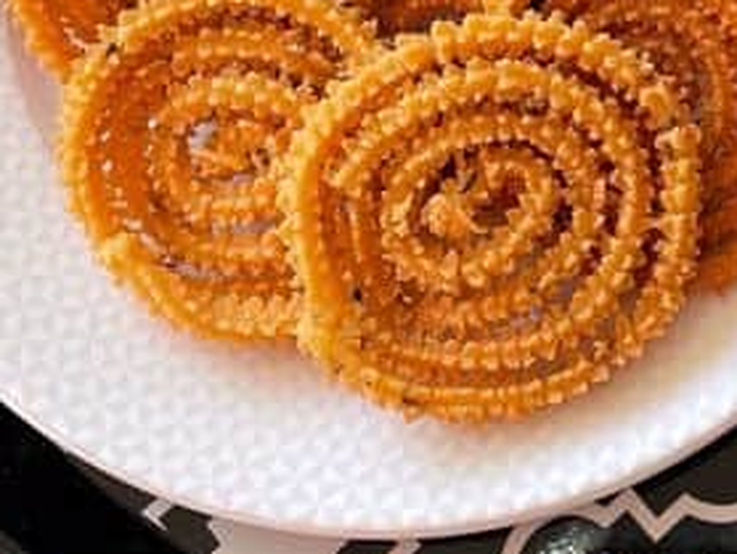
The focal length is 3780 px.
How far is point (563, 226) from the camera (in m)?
0.611
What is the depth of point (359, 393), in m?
0.613
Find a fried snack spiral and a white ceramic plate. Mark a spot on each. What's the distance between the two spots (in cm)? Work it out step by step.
Fried snack spiral: at (491, 216), depth ≈ 60.9 cm
White ceramic plate: at (279, 406), depth ≈ 61.7 cm
Offset across the image ≈ 4.7 cm
Depth offset = 61.7 − 60.9 = 0.8 cm
Distance = √(offset across the image² + depth offset²) = √(4.7² + 0.8²) = 4.8 cm
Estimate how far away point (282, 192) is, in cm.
60.4
